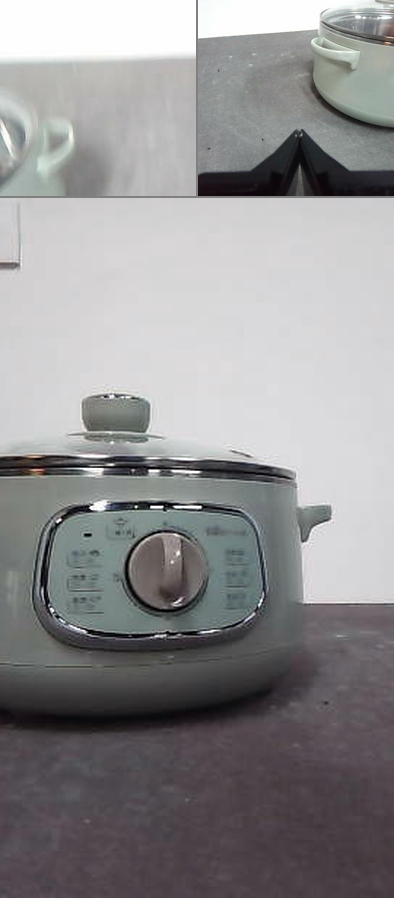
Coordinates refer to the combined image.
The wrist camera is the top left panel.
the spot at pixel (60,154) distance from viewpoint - 452 millimetres
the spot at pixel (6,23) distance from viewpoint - 889 millimetres
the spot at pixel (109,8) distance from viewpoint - 819 millimetres
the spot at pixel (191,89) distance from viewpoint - 723 millimetres
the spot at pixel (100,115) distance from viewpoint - 709 millimetres
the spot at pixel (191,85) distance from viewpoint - 732 millimetres
